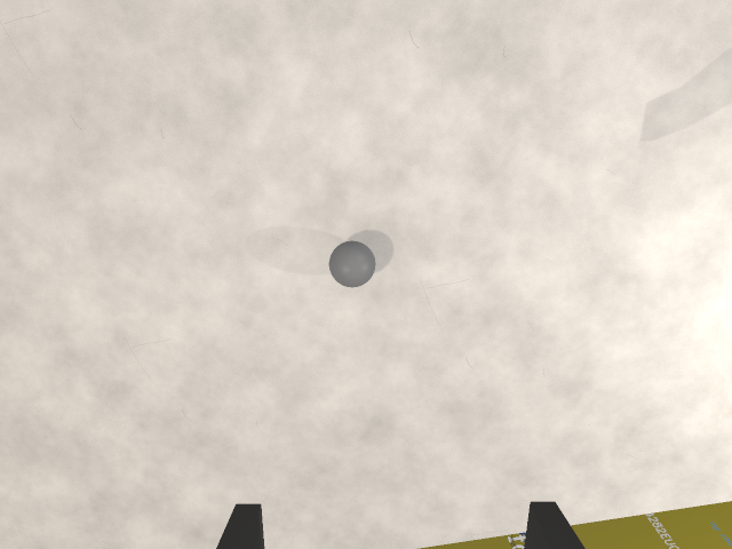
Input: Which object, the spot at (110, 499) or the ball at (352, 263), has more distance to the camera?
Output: That would be the spot at (110, 499).
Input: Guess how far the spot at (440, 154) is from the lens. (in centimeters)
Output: About 41.6 cm.
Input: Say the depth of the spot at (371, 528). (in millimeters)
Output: About 538 mm from the camera.
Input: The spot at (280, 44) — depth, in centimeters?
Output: Maybe 39.4 cm.
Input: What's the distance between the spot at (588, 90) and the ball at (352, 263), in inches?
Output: Looks like 9.9 in.
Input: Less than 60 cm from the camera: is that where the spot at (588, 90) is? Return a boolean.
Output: True
